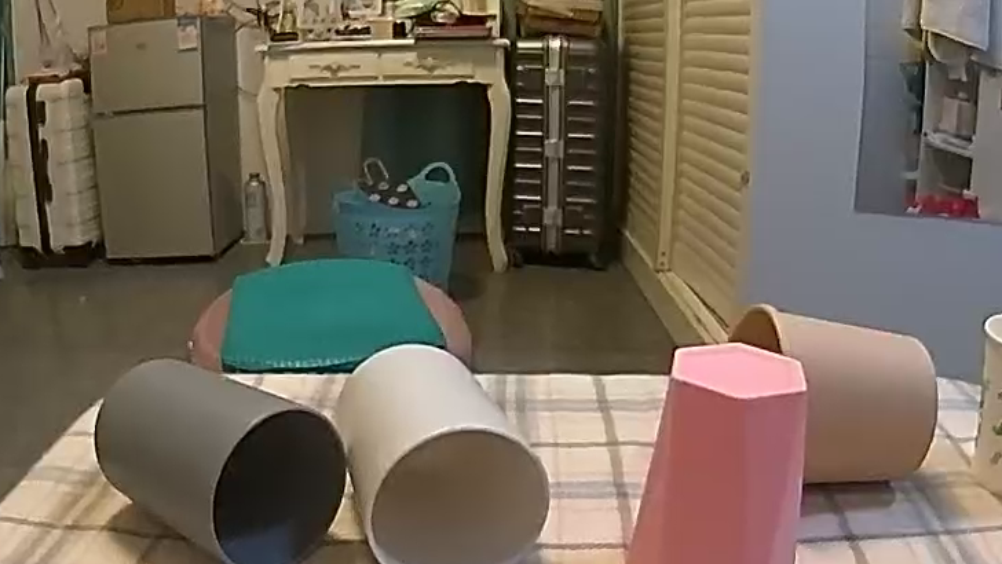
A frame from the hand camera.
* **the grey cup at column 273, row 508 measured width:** 6.3 centimetres
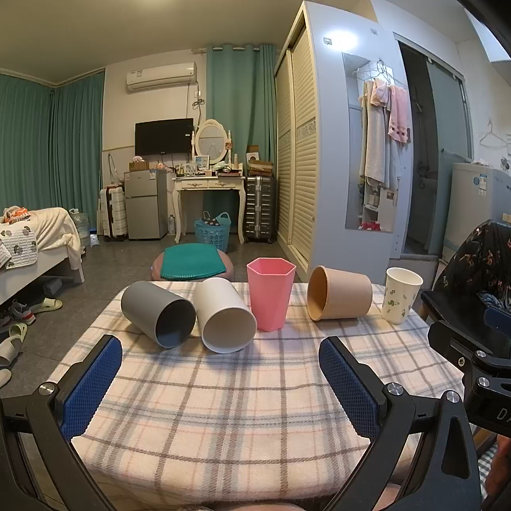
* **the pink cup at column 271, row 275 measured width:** 5.7 centimetres
